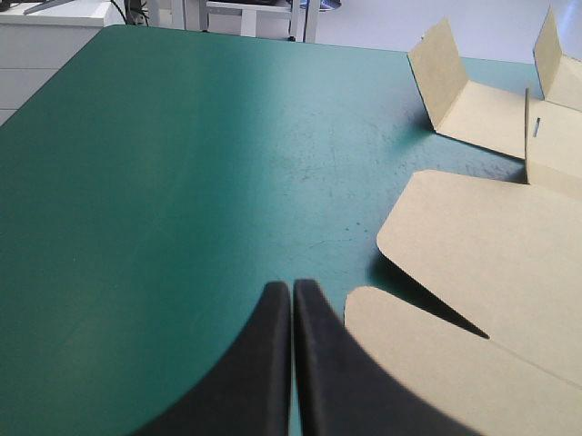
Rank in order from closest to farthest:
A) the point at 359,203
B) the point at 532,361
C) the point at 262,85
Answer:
the point at 532,361 → the point at 359,203 → the point at 262,85

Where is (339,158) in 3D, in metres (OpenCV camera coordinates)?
(0.057, -0.040, 0.485)

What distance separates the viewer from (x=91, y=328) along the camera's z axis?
309 millimetres

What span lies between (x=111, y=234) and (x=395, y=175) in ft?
0.919

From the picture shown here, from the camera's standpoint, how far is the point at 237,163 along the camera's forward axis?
466 mm

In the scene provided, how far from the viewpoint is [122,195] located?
414 millimetres

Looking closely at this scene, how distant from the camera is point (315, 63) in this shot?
0.670m

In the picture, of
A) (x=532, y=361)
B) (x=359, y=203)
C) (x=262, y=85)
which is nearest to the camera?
(x=532, y=361)

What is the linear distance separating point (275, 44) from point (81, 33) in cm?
58.3

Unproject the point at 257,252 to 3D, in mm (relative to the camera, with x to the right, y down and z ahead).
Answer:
(-25, 47, 373)

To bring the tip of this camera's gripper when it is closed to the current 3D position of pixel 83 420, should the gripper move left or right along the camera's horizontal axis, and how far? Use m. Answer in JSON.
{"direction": "left", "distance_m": 0.120}

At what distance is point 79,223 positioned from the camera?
38.3cm

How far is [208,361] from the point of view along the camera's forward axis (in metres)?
0.297

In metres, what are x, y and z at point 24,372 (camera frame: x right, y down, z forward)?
(-0.163, 0.110, 0.282)

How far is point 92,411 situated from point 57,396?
25 millimetres

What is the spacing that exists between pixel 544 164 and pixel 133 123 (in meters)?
0.461

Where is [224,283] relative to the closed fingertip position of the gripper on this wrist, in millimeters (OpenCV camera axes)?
(-50, 36, 225)

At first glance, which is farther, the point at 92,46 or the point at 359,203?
the point at 92,46

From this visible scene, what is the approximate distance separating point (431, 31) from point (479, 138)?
0.150 m

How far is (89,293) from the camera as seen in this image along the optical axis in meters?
0.330

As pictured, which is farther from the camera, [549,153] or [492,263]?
[549,153]

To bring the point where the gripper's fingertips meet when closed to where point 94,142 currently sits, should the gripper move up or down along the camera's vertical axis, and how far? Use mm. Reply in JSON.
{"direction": "up", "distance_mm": 88}

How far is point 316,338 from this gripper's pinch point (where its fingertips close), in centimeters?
3.4

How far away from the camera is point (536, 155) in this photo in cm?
51.8

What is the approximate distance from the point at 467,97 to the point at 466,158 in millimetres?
154

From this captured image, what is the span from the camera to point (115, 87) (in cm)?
57.0

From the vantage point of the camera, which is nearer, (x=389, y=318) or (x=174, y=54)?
(x=389, y=318)
